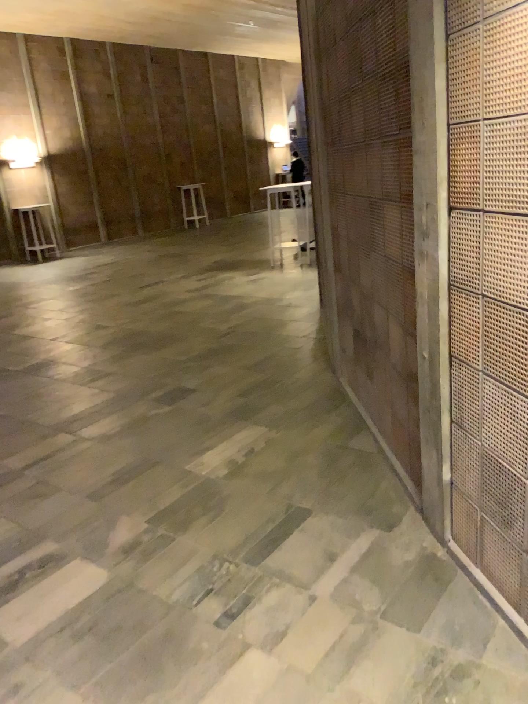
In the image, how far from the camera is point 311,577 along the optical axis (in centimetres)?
223

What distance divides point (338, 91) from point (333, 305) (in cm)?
129

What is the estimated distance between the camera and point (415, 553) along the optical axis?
2.30 metres

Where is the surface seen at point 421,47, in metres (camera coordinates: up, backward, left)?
(0.94, -1.85, -0.50)

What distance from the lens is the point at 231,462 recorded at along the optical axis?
3.18 metres

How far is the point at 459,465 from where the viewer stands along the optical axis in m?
2.05

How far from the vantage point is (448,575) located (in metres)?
2.15

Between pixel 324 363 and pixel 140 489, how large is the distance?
1908 millimetres

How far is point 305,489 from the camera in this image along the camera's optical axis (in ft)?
9.29

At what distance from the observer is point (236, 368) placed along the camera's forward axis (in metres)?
4.61

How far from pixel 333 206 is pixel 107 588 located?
2343 millimetres

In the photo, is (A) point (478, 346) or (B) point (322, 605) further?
(B) point (322, 605)

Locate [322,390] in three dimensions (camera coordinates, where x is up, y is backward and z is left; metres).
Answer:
(-0.32, -4.01, -0.40)

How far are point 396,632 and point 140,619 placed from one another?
2.98ft

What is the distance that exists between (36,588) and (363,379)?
1.98 m

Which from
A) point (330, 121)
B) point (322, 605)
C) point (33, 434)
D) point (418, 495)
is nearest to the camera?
point (322, 605)

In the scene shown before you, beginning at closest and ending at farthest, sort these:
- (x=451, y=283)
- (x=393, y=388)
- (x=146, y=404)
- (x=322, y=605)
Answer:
(x=451, y=283) < (x=322, y=605) < (x=393, y=388) < (x=146, y=404)

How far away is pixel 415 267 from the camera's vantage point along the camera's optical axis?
7.00ft

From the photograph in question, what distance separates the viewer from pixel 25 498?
10.0 ft

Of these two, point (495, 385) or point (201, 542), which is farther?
point (201, 542)

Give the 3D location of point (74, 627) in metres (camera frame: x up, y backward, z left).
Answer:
(-1.02, -2.12, 0.68)

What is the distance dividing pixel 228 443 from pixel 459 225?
202 centimetres

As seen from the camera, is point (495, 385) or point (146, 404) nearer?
point (495, 385)
